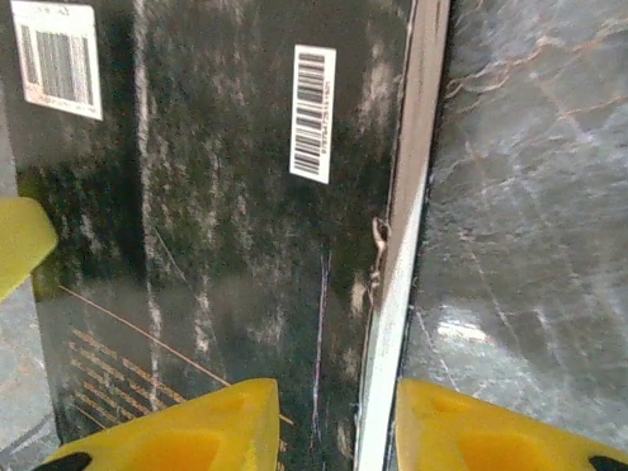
Which object has the greater depth, the point at (522, 8) or the point at (0, 235)?
the point at (0, 235)
Which object has the greater depth, the point at (530, 427) or the point at (294, 216)?
the point at (294, 216)
Which object has the greater depth, the point at (259, 268) or the point at (272, 462)?
the point at (259, 268)
Guess how far the point at (627, 166) is from the lens. (in cm)
~8.0 centimeters
